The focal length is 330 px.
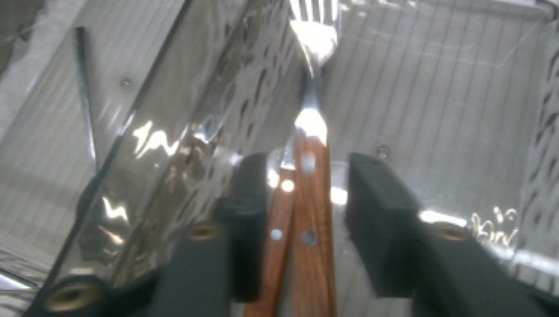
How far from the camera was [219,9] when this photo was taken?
0.175 meters

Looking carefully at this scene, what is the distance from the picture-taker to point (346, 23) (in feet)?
0.735

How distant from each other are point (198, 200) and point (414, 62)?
0.157 meters

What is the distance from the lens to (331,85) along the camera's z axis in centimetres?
21.0

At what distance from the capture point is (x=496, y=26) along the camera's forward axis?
208 millimetres

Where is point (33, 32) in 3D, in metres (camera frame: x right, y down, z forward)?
(-0.178, -0.092, 0.235)

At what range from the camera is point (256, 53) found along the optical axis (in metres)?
0.163

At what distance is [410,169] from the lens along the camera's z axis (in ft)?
0.609

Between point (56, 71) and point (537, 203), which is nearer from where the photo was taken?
point (537, 203)

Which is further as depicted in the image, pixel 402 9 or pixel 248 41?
pixel 402 9

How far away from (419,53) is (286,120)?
0.096 m

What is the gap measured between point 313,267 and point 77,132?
20.7 cm

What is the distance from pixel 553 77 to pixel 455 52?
0.053 metres

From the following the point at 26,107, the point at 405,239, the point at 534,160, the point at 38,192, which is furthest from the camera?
the point at 26,107

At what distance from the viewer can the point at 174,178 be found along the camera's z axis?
12.7 centimetres

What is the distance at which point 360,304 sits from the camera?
167 millimetres

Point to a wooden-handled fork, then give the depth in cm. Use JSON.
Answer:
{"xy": [305, 203], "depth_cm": 8.7}

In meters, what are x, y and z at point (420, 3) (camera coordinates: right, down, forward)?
(0.096, -0.105, 0.221)
